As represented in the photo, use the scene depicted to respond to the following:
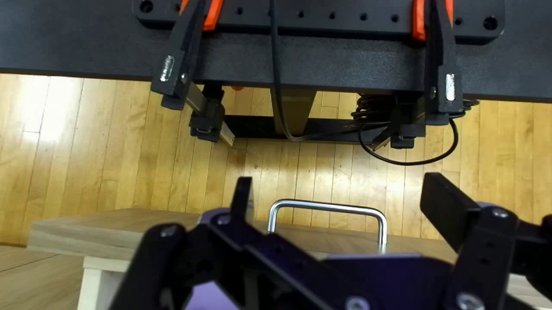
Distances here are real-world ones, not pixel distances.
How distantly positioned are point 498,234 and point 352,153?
3.058ft

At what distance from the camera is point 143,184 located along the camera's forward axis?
1009 mm

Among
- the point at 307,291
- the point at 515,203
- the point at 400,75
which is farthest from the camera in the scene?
the point at 515,203

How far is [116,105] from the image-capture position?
104.8 cm

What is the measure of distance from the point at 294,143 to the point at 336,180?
0.179 m

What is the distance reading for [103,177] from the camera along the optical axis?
3.327ft

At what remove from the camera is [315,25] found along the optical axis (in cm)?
25.2

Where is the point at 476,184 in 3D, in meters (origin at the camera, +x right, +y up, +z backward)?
(0.610, -0.092, -0.972)

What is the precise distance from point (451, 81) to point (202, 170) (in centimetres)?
88.3

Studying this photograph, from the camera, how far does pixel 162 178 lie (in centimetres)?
101.1

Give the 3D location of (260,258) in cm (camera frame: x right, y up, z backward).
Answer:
(-0.5, -2.9, -8.9)

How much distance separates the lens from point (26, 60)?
0.266 m

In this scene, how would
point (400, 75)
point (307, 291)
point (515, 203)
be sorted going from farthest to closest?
point (515, 203) > point (400, 75) > point (307, 291)

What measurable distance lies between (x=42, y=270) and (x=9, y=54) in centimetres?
68.9

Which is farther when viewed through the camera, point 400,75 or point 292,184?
point 292,184

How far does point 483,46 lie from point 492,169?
0.880m

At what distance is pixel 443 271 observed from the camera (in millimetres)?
92

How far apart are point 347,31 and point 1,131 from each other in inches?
49.26

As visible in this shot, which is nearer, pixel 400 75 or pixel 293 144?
pixel 400 75

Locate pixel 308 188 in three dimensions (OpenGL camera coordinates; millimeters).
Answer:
(97, -107, -1000)

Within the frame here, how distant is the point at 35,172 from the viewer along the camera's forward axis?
1.018 meters

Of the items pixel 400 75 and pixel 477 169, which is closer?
pixel 400 75

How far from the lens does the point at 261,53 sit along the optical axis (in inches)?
10.30
